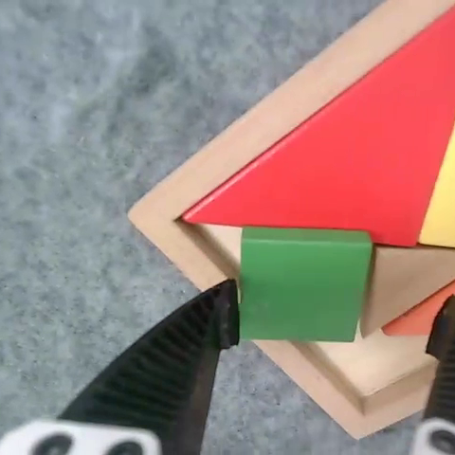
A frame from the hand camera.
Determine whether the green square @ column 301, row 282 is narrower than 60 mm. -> yep
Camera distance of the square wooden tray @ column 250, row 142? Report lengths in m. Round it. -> 0.11 m
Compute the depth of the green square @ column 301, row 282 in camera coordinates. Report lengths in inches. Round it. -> 5 in
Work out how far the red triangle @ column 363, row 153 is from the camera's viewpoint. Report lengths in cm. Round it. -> 11 cm
